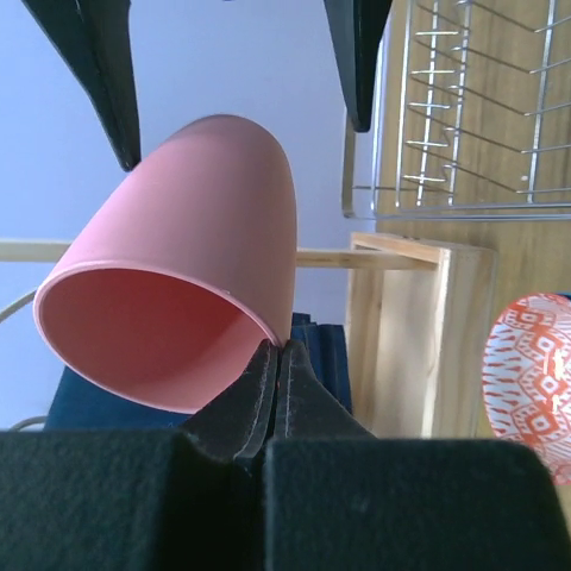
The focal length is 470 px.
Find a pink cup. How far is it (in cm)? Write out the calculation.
Pixel: (159, 303)
Edge pixels: (88, 377), (290, 174)
Size in the image = sqrt((290 - 88)**2 + (377 - 174)**2) = 286 px
Actual size ~ 10.4 cm
Distance from the camera = focal length * actual size / size in the image = 470 * 10.4 / 286 = 17.1 cm
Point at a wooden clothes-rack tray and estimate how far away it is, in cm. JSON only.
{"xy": [418, 315], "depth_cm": 56.1}
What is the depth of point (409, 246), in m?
0.486
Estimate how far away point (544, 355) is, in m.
0.336
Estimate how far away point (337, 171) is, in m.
0.670
